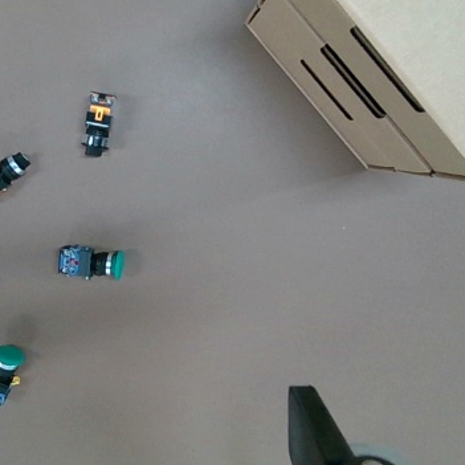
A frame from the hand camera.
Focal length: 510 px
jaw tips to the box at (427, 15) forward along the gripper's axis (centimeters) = 24.7
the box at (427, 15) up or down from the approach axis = up
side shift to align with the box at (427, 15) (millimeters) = right: 208
